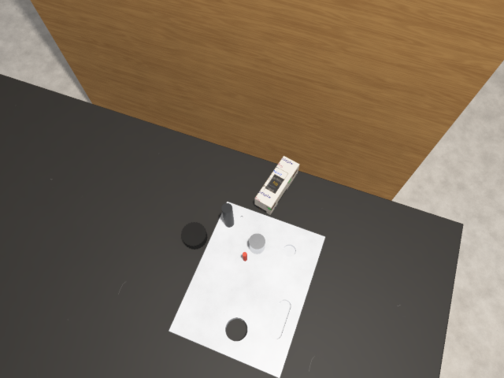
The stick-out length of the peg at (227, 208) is 2.2 in.
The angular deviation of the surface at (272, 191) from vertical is 90 deg.
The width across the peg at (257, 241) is 0.9 in.
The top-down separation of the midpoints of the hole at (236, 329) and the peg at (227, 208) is 5.9 in.
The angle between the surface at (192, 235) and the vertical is 90 deg.
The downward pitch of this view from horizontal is 65 deg.
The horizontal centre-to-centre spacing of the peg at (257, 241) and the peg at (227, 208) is 2.1 in.
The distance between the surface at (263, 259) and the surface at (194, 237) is 4.1 in.
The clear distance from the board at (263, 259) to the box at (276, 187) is 0.3 in.
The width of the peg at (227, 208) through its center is 0.6 in.
